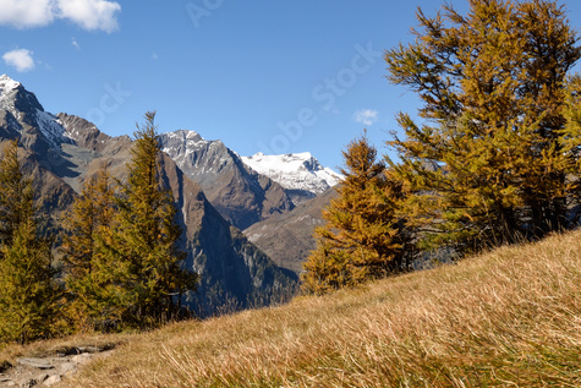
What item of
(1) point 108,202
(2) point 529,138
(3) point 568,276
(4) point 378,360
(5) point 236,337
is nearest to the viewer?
(4) point 378,360

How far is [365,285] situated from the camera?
46.4ft

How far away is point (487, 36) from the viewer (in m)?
17.4

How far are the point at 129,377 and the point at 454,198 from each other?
1472 cm

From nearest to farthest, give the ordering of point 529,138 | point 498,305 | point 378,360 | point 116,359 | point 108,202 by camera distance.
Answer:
point 378,360
point 498,305
point 116,359
point 529,138
point 108,202

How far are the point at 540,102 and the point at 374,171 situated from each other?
9.64 m

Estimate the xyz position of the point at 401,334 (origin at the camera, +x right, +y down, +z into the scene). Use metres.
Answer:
(0.66, 0.92, 3.54)

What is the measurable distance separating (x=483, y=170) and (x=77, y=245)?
66.9ft

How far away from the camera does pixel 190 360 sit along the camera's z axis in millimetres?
4311

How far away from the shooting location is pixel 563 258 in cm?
612

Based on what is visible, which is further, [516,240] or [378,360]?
[516,240]

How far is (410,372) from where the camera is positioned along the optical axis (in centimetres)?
268

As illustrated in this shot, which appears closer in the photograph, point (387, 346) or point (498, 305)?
point (387, 346)

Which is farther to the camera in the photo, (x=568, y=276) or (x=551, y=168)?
(x=551, y=168)

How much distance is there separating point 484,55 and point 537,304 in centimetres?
1497

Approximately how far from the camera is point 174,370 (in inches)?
159

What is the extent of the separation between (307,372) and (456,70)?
1645 cm

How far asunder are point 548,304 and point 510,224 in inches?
618

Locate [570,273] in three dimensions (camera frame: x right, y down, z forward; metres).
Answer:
(2.31, 0.65, 4.98)

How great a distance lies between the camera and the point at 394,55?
58.6ft

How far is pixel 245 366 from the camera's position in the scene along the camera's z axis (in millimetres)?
3468

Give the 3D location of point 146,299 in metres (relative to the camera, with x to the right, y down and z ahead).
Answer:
(-6.28, 4.45, 19.40)

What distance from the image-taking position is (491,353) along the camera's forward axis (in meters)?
2.88
